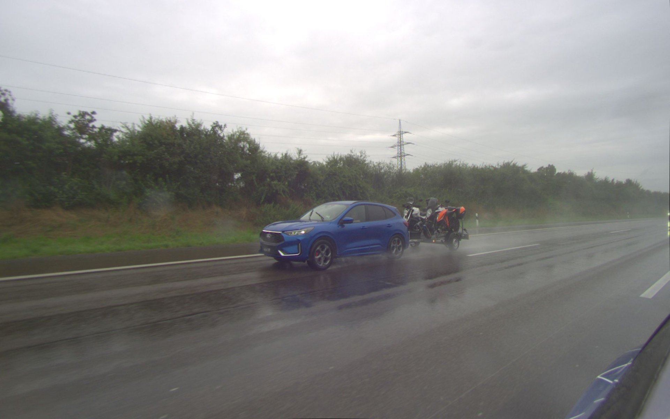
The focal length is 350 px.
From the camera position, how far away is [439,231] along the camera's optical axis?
11.5 m

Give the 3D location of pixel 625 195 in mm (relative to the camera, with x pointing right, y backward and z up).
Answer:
(67019, -78633, 2313)

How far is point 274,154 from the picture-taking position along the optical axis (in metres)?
23.1

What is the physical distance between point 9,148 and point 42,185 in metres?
2.00

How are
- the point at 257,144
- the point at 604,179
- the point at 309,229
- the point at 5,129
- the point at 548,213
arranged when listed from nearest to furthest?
the point at 309,229 < the point at 5,129 < the point at 257,144 < the point at 548,213 < the point at 604,179

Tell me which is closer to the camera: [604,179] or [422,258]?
[422,258]

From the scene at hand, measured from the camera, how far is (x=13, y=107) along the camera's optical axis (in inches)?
543

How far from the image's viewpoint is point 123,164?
16.7 m

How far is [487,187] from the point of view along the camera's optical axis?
39413 millimetres

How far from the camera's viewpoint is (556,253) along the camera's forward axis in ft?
36.6

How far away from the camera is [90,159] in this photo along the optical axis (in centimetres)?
1594

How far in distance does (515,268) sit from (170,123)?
55.2 feet

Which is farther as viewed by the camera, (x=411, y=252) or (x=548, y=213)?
(x=548, y=213)

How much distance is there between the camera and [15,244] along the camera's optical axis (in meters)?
11.6

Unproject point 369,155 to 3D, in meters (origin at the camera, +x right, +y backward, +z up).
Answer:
(3.26, -28.85, 4.02)

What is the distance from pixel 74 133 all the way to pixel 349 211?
13745 mm

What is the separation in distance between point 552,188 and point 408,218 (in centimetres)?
4872

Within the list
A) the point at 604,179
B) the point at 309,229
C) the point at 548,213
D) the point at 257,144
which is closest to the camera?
the point at 309,229

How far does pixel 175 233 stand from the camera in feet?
49.7

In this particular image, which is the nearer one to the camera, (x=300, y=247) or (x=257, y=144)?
(x=300, y=247)

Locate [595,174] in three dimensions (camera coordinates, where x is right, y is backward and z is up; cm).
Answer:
(5282, -6898, 592)

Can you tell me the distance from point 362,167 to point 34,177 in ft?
62.5

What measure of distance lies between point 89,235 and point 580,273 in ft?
51.6
